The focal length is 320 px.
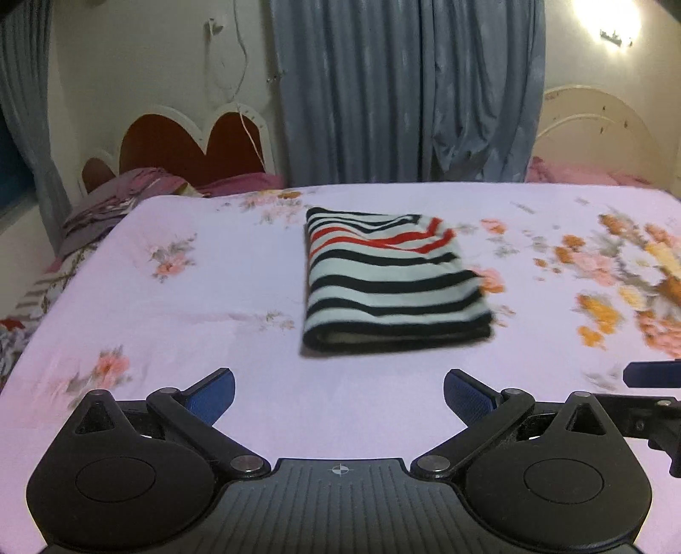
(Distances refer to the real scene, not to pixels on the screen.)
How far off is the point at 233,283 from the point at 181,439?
1.342 feet

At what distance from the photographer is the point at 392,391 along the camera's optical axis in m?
0.309

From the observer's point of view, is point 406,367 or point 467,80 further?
point 467,80

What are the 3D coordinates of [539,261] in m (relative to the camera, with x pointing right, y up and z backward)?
(0.330, 0.057, -0.456)

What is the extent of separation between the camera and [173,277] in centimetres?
47.9

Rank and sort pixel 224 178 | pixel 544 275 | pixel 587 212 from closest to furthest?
pixel 544 275
pixel 587 212
pixel 224 178

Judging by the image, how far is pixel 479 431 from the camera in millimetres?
73

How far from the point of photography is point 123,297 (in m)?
0.443

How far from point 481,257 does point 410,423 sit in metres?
0.306

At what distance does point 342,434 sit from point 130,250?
0.552 m

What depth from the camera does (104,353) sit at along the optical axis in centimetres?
35.4

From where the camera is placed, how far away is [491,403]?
95 mm

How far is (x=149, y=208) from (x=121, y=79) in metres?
1.526

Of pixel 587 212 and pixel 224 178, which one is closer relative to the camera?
pixel 587 212

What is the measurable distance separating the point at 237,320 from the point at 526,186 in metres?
0.761

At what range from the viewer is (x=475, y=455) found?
0.211ft

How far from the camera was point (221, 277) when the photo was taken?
1.556 feet

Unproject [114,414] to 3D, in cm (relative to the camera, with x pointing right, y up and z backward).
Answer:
(-6.5, -3.4, -6.9)

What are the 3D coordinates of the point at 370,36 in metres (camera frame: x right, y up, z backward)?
(0.139, 1.292, -1.196)

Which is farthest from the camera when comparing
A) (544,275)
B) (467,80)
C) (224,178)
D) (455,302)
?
(224,178)

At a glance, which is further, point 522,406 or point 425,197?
point 425,197

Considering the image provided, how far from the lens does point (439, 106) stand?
1408mm

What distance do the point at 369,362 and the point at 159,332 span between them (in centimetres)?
28.6
